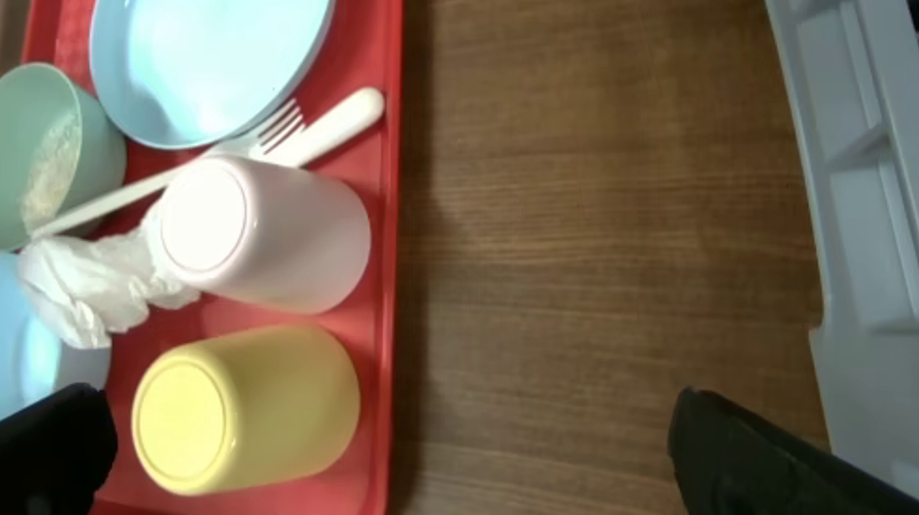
In this photo, the way the blue bowl near (0, 362) must go, left or right, to reach the yellow cup near (245, 407) is right.
Pushing the white cup near (258, 239) to the blue bowl near (0, 362) moves it, in depth from the camera, farther
To get the yellow cup near (245, 407) to the position of the red tray near (329, 502), move it in camera terms 0.03 metres to the right, 0.07 metres down and 0.06 metres forward.
